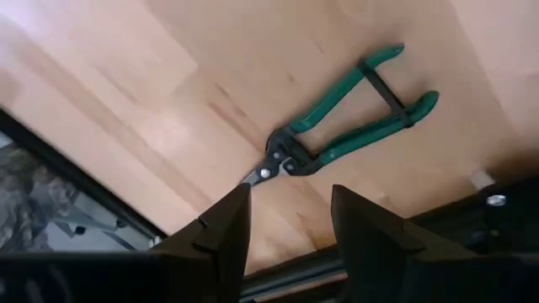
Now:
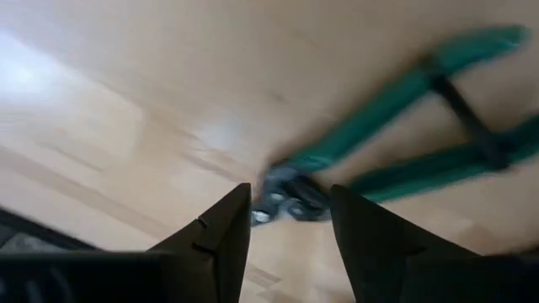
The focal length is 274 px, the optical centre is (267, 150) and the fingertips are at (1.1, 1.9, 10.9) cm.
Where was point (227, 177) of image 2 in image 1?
[237, 129]
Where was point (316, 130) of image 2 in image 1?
[306, 101]
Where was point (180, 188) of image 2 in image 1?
[197, 131]
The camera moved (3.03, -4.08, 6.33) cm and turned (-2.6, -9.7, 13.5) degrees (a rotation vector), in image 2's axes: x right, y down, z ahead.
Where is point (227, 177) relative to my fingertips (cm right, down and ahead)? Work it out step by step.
Match in image 1: (237, 129)
Lens distortion: small
With the camera's turn undone = (237, 129) rotated by (2.6, 9.7, -13.5) degrees = (278, 119)
Shift in y = 119 - 177 = -58 px
Pixels from centre = 119 - 150 = -31 px
Depth = (focal length * move down - pixels from centre * move ahead) / shift = (274 * (-4.08) - (-31) * 6.33) / (-58) = (-1117.92 - (-196.23)) / (-58) = -921.69 / (-58) = 15.9 cm
Right of the camera = (x - centre x) * depth / focal length = (227 - 267) * 15.9 / 274 = -2.3 cm
Down from the camera = (y - centre y) * depth / focal length = (177 - 150) * 15.9 / 274 = 1.6 cm
Offset = (right, down, depth) - fingertips = (-2.3, 1.6, 15.9) - (1.1, 1.9, 10.9) = (-3.4, -0.3, 5.0) cm
Between the fingers? no
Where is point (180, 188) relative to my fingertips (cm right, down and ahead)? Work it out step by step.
Match in image 1: (197, 131)
Lens distortion: small
With the camera's turn undone = (197, 131) rotated by (2.6, 9.7, -13.5) degrees = (240, 130)
Shift in x = 240 - 180 = 60 px
Pixels from centre = 240 - 267 = -27 px
Depth = (focal length * move right - pixels from centre * move ahead) / shift = (274 * 3.03 - (-27) * 6.33) / 60 = (830.22 - (-170.91)) / 60 = 1001.13 / 60 = 16.7 cm
Right of the camera = (x - centre x) * depth / focal length = (180 - 267) * 16.7 / 274 = -5.3 cm
Down from the camera = (y - centre y) * depth / focal length = (188 - 150) * 16.7 / 274 = 2.3 cm
Offset = (right, down, depth) - fingertips = (-5.3, 2.3, 16.7) - (1.1, 1.9, 10.9) = (-6.4, 0.4, 5.8) cm
Between the fingers? no
